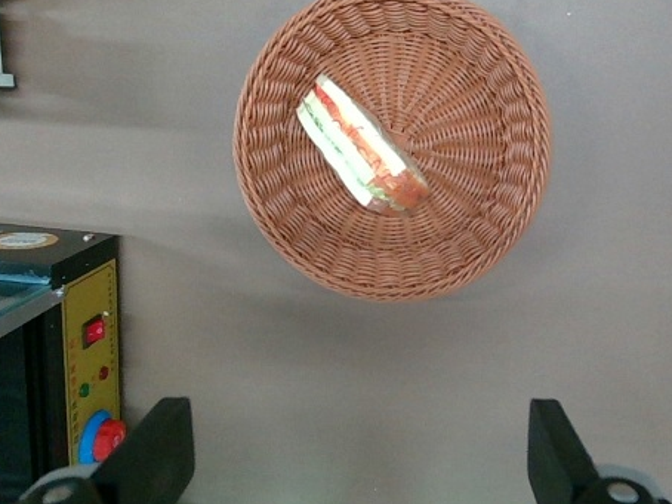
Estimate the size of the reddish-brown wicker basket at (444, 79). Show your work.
Physical size: about 29.2 cm
Edge pixels: (280, 28), (504, 253)
Apparent size = sqrt((504 - 280)^2 + (253 - 28)^2) = 317 px
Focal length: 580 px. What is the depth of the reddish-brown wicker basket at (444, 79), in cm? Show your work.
Depth = focal length * physical size / apparent size = 580 * 29.2 / 317 = 53.4 cm
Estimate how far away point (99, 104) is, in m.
0.584
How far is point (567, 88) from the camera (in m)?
0.570
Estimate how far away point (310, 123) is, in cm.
53.3
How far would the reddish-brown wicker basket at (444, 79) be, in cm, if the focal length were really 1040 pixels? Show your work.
Depth = focal length * physical size / apparent size = 1040 * 29.2 / 317 = 95.8 cm
